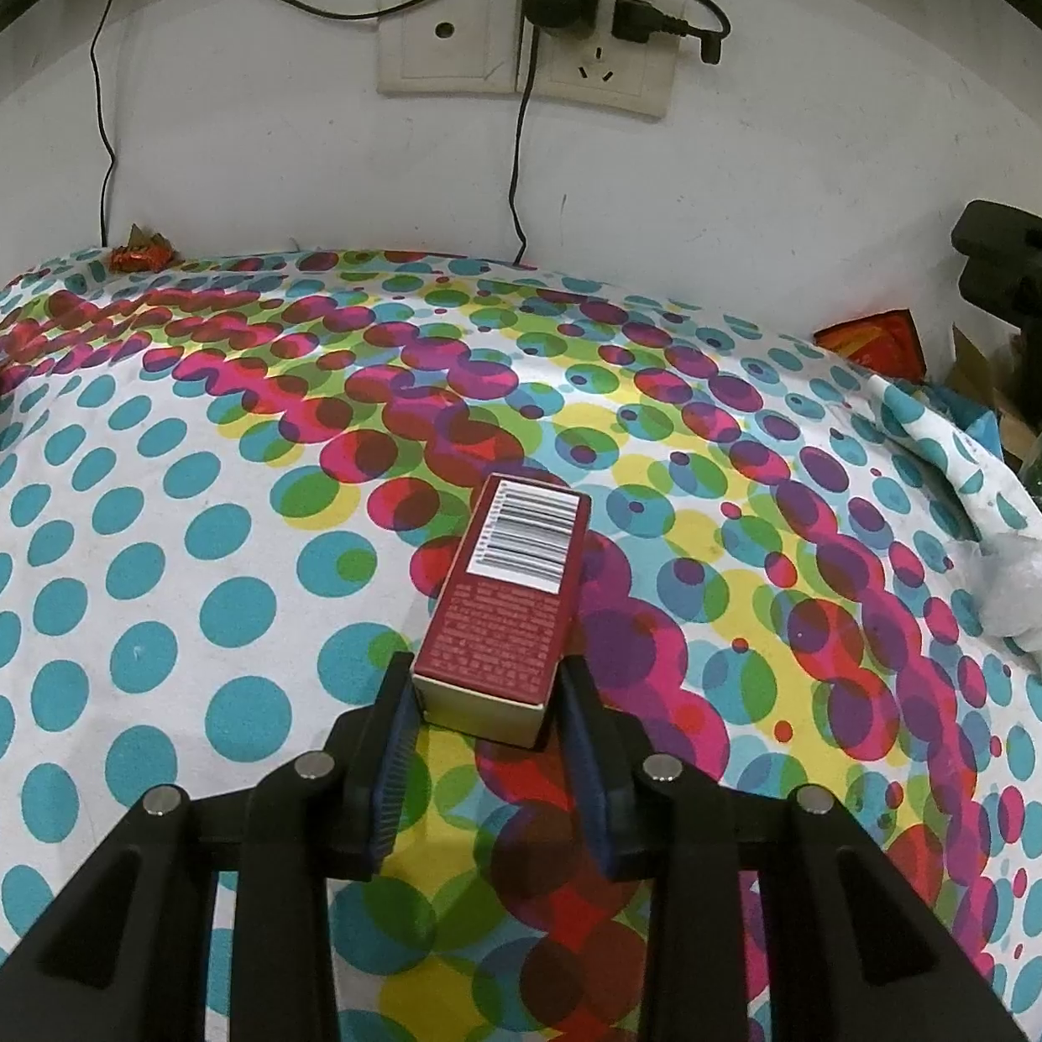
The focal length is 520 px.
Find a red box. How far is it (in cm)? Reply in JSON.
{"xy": [493, 646], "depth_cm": 10.3}
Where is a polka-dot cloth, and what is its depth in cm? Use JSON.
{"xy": [212, 509], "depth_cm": 16.3}
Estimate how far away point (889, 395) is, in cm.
19.9
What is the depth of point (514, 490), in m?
0.129
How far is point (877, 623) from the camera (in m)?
0.144
